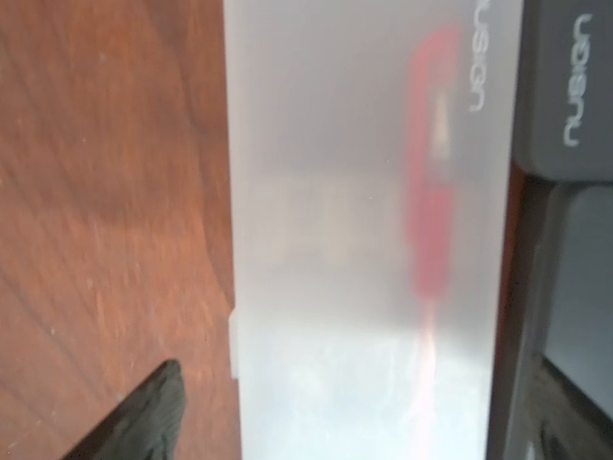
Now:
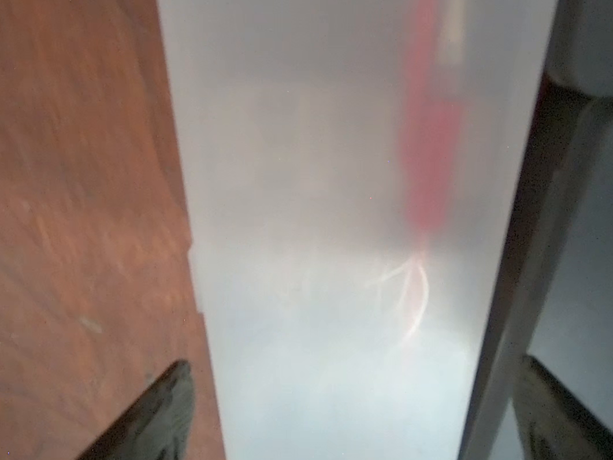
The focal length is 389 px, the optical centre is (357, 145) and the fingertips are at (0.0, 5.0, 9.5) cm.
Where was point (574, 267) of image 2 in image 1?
[566, 325]
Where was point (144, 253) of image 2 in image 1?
[183, 328]
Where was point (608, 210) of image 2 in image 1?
[585, 276]
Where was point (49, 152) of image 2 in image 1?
[118, 235]
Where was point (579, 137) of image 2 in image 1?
[550, 215]
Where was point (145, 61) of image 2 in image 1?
[204, 161]
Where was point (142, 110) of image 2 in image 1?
[198, 199]
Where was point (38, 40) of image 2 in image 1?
[126, 146]
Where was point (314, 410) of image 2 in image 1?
out of view
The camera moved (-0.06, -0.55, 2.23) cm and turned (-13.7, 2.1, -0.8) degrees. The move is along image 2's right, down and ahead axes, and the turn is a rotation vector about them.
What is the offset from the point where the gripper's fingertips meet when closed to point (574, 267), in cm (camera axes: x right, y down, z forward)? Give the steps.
Match in image 1: (566, 325)
Lens distortion: small
Corrected for the turn = (566, 325) rotated by (13.7, -2.1, 0.8) degrees = (532, 222)
Shift in y = 222 − 267 = -45 px
Pixels from centre = 222 − 145 = 77 px
Depth = (focal length × move down − pixels from centre × move ahead) / shift = (389 × (-0.55) − 77 × 2.23) / (-45) = (-213.95 − 171.71) / (-45) = -385.66 / (-45) = 8.6 cm
Right of the camera ≈ 4.8 cm
Down from the camera ≈ 2.5 cm
From the fingertips = (right, down, depth) − fingertips = (4.8, 2.5, 8.6) − (0.0, 5.0, 9.5) = (4.8, -2.5, -0.9) cm
If I closed now, would that point be between the fingertips? no
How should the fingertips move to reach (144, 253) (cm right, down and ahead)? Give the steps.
Match in image 1: (183, 328)
Lens distortion: small
Corrected for the turn = (183, 328) rotated by (13.7, -2.1, 0.8) degrees = (178, 224)
Shift in x = 178 − 144 = 34 px
Pixels from centre = 178 − 357 = -179 px
Depth = (focal length × move right − pixels from centre × move ahead) / shift = (389 × (-0.06) − (-179) × 2.23) / 34 = (-23.34 − (-399.17)) / 34 = 375.83 / 34 = 11.1 cm
Right of the camera ≈ -6.1 cm
Down from the camera ≈ 2.9 cm
From the fingertips = (right, down, depth) − fingertips = (-6.1, 2.9, 11.1) − (0.0, 5.0, 9.5) = (-6.1, -2.1, 1.6) cm
If I closed now, would that point be between the fingertips? no
